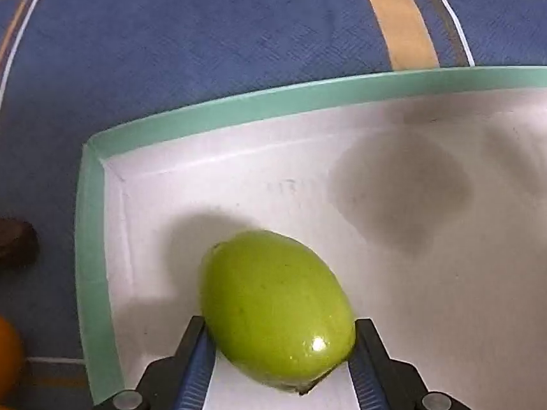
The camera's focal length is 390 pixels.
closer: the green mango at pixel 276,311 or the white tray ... the green mango
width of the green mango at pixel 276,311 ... 4.6 cm
